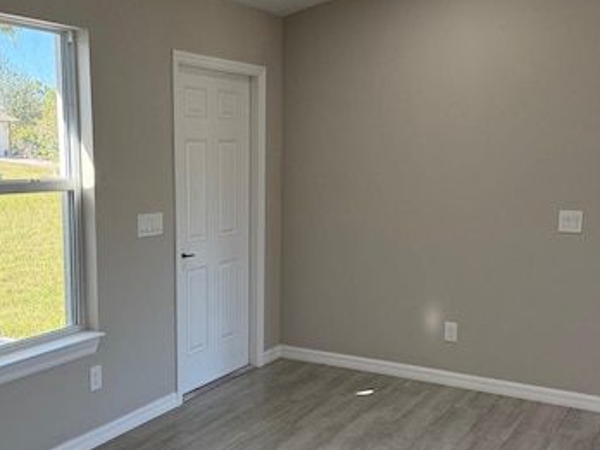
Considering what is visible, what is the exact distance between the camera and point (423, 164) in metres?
4.74

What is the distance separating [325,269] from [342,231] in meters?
0.32

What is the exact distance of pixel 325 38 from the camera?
16.4 ft

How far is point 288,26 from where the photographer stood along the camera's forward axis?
16.8 ft

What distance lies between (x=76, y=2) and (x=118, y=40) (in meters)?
0.31

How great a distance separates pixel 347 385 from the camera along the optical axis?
4.75 meters

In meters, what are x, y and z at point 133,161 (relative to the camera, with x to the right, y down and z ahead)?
(-0.90, -0.34, 3.79)

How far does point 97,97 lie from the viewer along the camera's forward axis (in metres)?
3.53

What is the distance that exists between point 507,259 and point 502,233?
17 cm

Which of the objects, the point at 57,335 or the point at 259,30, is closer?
the point at 57,335

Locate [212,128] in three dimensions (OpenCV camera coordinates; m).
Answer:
(-0.57, -0.62, 4.59)

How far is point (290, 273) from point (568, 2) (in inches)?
99.7

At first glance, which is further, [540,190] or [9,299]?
[540,190]

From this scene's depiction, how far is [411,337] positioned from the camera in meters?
4.89

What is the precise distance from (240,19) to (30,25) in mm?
1688

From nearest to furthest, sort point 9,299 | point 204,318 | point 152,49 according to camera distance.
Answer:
point 9,299
point 152,49
point 204,318

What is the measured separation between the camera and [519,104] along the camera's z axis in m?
4.41

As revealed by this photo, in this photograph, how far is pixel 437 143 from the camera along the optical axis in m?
4.68

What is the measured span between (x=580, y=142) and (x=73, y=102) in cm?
286

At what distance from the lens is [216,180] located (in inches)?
184

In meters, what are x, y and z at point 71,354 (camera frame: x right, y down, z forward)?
(-1.13, 0.64, 3.43)

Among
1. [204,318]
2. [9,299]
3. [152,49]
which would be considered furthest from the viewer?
[204,318]

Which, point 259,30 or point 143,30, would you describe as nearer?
point 143,30
